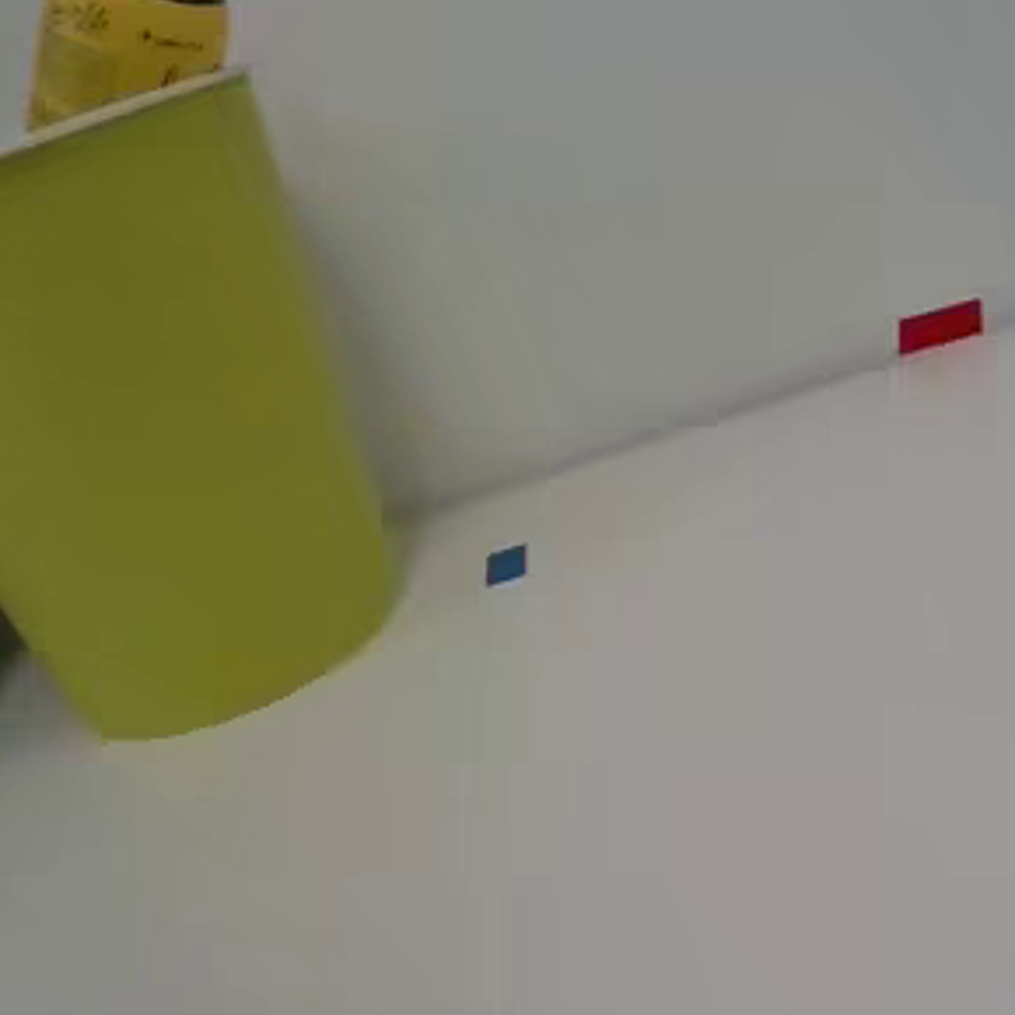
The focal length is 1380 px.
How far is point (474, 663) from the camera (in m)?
0.543
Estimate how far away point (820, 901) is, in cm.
35.1
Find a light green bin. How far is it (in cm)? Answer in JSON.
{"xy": [99, 411], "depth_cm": 50.3}
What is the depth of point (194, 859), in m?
0.473
